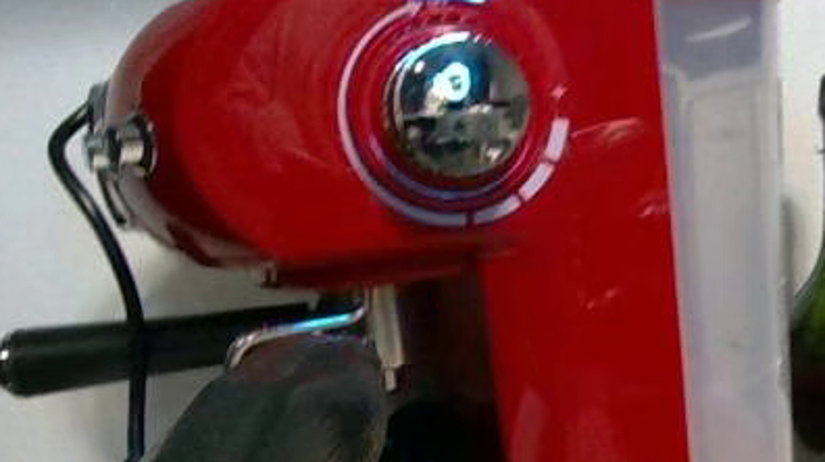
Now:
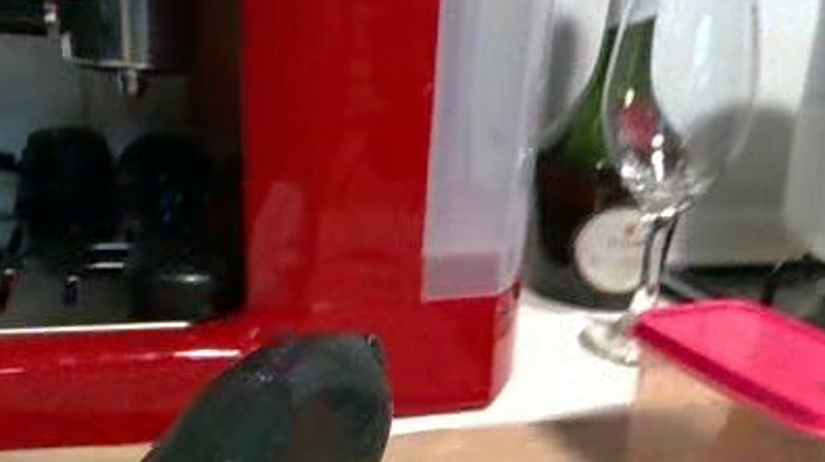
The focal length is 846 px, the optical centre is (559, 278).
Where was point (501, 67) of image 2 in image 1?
[743, 311]
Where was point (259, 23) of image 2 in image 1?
[504, 328]
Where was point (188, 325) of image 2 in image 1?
out of view
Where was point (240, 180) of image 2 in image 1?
out of view
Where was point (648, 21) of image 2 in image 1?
out of view
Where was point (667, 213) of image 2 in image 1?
out of view
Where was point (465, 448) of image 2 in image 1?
out of view
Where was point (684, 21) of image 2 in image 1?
out of view
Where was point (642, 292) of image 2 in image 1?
out of view
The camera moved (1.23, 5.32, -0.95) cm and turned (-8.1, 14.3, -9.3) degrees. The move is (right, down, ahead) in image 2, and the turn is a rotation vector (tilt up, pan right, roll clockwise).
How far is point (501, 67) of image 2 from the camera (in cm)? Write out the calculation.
Match in image 1: (743, 311)
Lens distortion: small
Without the rotation = (743, 311) rotated by (8.1, -14.3, 9.3) degrees = (532, 203)
Parallax in y = 203 - 67 = 136 px
Pixels from centre = 203 - 278 = -75 px
Depth = (focal length * move down - pixels from centre * move ahead) / parallax = (846 * 5.32 - (-75) * (-0.95)) / 136 = (4500.72 - 71.25) / 136 = 4429.47 / 136 = 32.6 cm
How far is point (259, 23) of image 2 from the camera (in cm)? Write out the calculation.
Match in image 1: (504, 328)
Lens distortion: small
Without the rotation = (504, 328) rotated by (8.1, -14.3, 9.3) degrees = (286, 180)
Parallax in y = 180 - 23 = 157 px
Pixels from centre = 180 - 278 = -98 px
Depth = (focal length * move down - pixels from centre * move ahead) / parallax = (846 * 5.32 - (-98) * (-0.95)) / 157 = (4500.72 - 93.1) / 157 = 4407.62 / 157 = 28.1 cm
